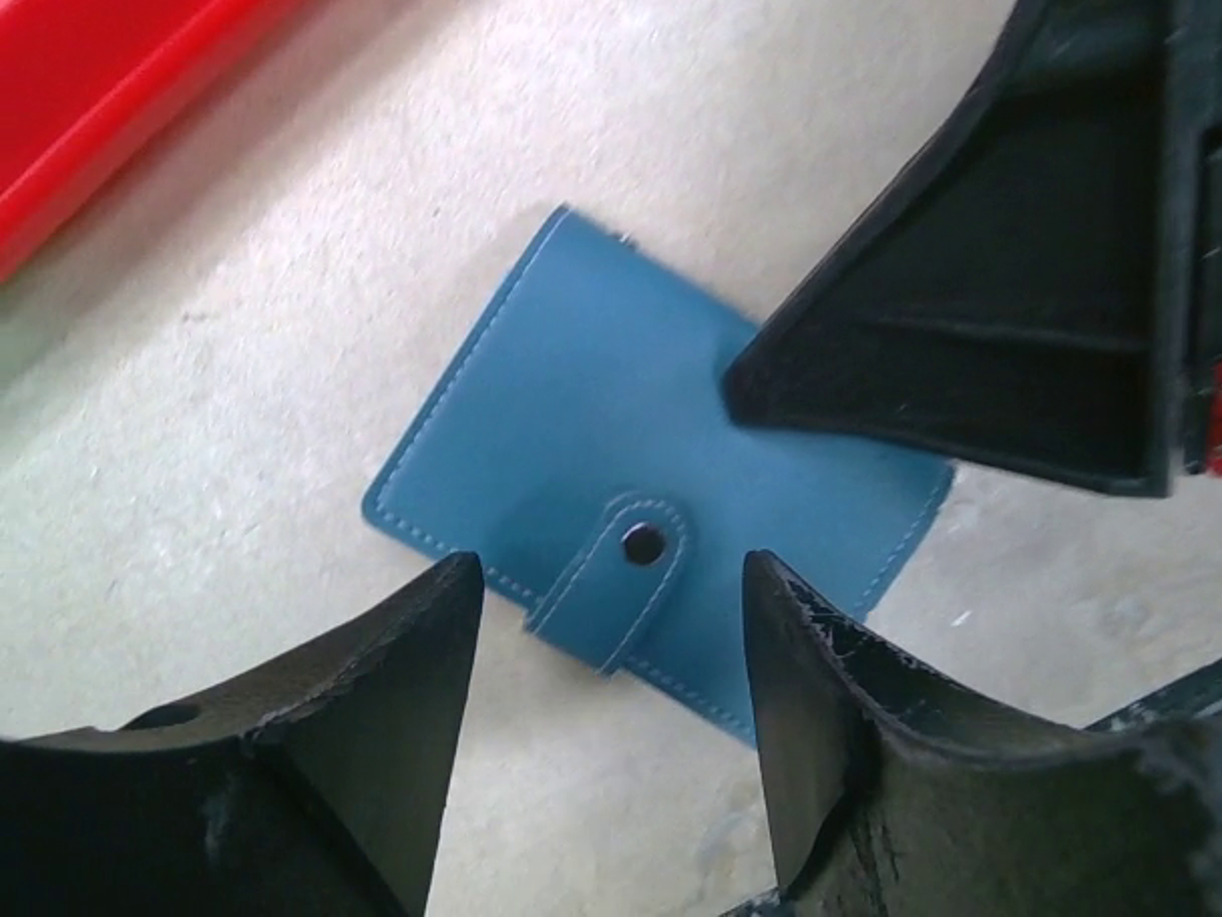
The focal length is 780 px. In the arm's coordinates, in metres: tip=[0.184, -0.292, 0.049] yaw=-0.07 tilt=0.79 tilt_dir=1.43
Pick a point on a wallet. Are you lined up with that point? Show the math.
Wallet: pixel (573, 453)
Where the gripper would land if lowered vertically: (607, 558)
Gap right in the image ≈ -0.007 m
Gap up in the image ≈ 0.022 m
Image right, in the arm's axes = (cos(yaw), sin(yaw)) = (cos(-0.07), sin(-0.07)) = (0.998, -0.070)
Image up, in the arm's axes = (-sin(yaw), cos(yaw)) = (0.070, 0.998)
Move = gap right × image right + gap up × image up = -0.007 × (0.998, -0.070) + 0.022 × (0.070, 0.998) = (-0.005, 0.022) m
New position = tip + move = (0.184, -0.292) + (-0.005, 0.022) = (0.179, -0.270) m
Distance to move = √((-0.005)² + 0.022²) = 0.023 m
Lined up (within 0.02 m)? 0.023 ≥ 0.02, so no
